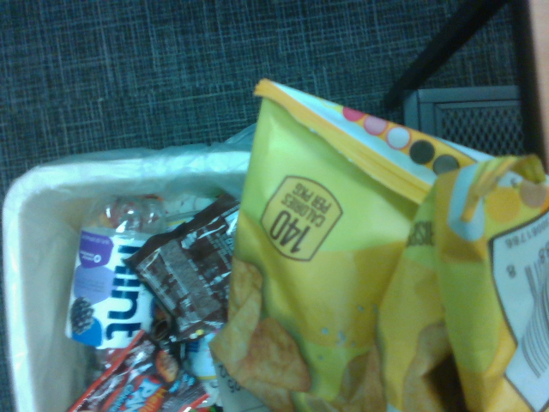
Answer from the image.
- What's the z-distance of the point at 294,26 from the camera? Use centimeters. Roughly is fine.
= 40
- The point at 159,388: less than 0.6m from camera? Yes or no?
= Yes.
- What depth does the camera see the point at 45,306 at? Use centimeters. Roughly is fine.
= 37
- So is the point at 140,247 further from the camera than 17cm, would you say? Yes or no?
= Yes.
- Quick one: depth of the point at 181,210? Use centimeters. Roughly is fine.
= 40
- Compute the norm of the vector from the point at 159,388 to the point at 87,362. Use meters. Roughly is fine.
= 0.07
